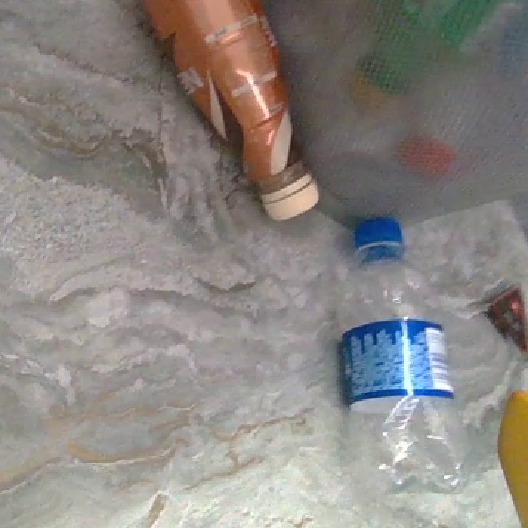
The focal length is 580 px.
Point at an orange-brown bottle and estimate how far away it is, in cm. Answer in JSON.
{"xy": [225, 46], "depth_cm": 30.4}
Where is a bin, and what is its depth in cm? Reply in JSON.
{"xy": [364, 76], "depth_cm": 31.6}
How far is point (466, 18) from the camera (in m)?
0.271
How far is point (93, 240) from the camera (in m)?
0.274
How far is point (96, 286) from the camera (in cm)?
26.7
